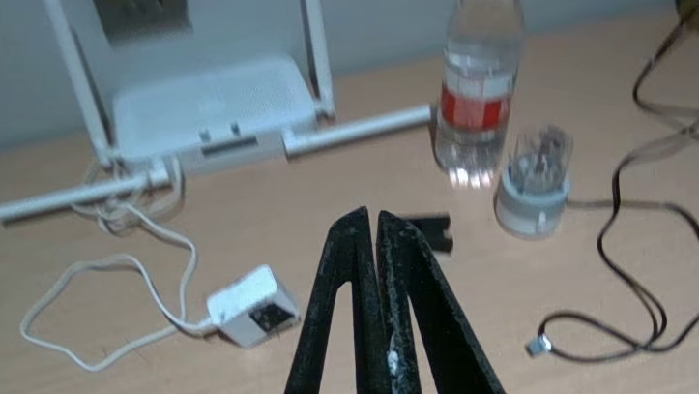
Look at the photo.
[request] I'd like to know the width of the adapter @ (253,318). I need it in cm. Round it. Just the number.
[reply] 6
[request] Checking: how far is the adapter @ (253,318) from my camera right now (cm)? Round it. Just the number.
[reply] 49
